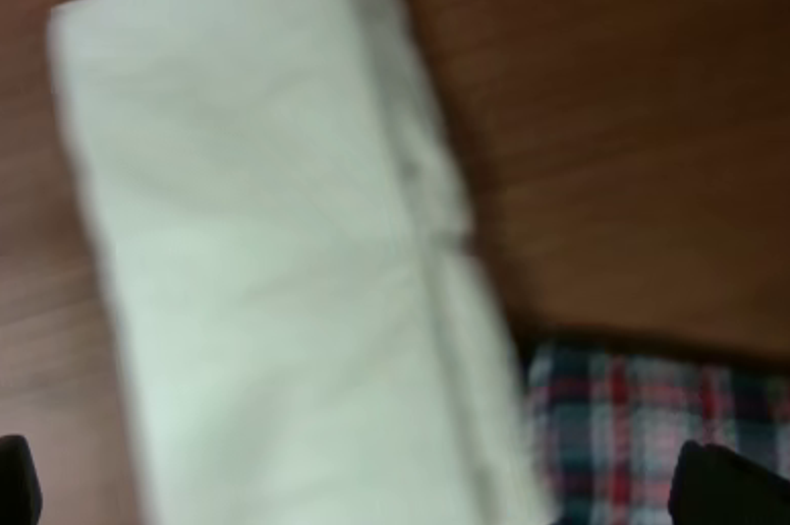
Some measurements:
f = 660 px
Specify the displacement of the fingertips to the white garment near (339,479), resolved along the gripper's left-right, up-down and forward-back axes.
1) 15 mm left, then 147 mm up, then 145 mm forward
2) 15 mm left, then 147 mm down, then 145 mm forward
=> 2
